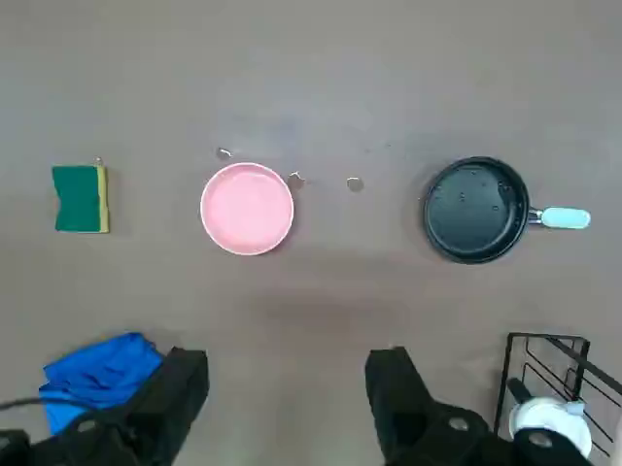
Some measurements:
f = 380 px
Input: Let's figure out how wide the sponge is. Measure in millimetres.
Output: The real-world width of the sponge is close to 70 mm.
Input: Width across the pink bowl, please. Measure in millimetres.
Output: The physical width of the pink bowl comes out to 133 mm.
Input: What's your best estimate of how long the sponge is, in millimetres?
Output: At its longest, the sponge measures roughly 101 mm.
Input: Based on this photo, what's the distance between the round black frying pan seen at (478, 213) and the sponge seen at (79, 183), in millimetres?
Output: A string stretched from the round black frying pan seen at (478, 213) to the sponge seen at (79, 183) would measure 621 mm.
